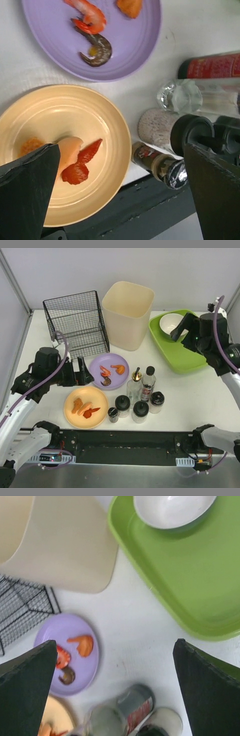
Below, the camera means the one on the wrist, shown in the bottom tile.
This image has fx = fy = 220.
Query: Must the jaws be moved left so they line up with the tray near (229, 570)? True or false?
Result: false
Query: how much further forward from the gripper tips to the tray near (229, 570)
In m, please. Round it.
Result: Estimated 0.24 m.
